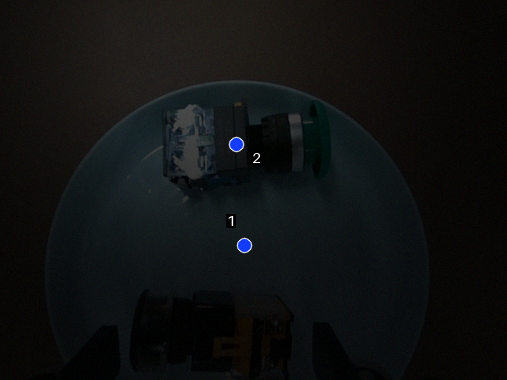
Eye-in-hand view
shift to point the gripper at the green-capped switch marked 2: 0.9 centimetres right and 9.2 centimetres up.
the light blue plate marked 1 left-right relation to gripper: Right.
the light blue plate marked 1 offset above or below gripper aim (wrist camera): 4.1 centimetres up.
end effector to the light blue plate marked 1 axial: 1.3 centimetres.
